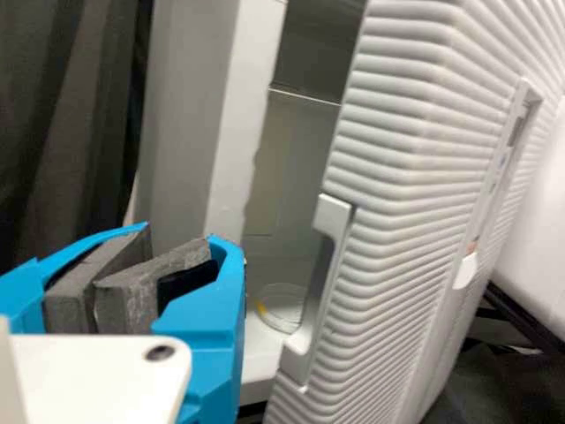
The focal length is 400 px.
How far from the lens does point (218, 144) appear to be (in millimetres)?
274

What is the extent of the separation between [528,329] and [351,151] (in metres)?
0.407

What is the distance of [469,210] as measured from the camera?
0.833 ft

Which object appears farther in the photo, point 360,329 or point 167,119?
point 167,119

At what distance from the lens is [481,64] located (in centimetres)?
18.6

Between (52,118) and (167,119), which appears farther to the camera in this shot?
(52,118)

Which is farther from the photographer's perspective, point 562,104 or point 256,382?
point 562,104

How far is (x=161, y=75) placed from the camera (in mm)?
449

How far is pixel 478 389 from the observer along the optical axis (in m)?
0.538

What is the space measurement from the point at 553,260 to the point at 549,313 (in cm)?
5.5

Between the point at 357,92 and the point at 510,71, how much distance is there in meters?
0.106

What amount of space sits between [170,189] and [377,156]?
0.882 feet

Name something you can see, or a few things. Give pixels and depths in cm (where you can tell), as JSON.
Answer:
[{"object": "door", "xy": [397, 195], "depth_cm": 17.6}, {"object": "round clear dish", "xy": [282, 307]}]

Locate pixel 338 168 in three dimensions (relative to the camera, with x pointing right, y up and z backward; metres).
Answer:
(0.028, 0.019, -0.187)

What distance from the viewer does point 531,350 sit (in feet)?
2.303

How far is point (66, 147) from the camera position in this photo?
1.845 ft

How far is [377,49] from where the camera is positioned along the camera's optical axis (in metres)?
0.167

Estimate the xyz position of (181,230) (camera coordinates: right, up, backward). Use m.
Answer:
(-0.088, -0.019, -0.357)
